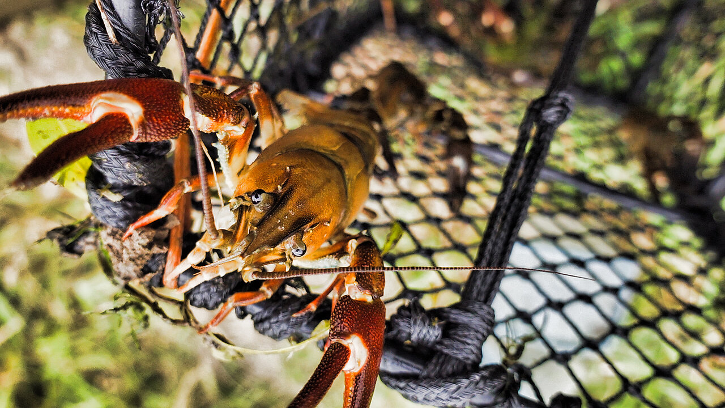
<question>whether the blurred crawfish in background at pixel <417, 119> is farther from the viewer than the green leaf at pixel <49, 136>
Yes or no?</question>
<answer>yes</answer>
<question>whether the spot at <724, 69> is farther from the viewer than the spot at <532, 144>
Yes or no?</question>
<answer>yes</answer>
<question>I'd like the distance from the camera to the spot at <577, 206>. Report lengths in cm. Answer in a sentence.</question>
<answer>It's 22.7 cm away.</answer>
<question>Along the viewing direction, how far away is the spot at <438, 202>, in cm? Answer in a sentence.</question>
<answer>It's 20.8 cm away.</answer>
<question>How far from the green leaf at pixel <49, 136> is the blurred crawfish in background at pixel <417, 119>, in cm? Answer in a sentence.</question>
<answer>It comes to 16.6 cm.</answer>
<question>what's the real distance the spot at <532, 144> to the spot at <724, 69>
Report lengths in cm. Tell me briefly.</question>
<answer>Roughly 22.6 cm in a straight line.</answer>
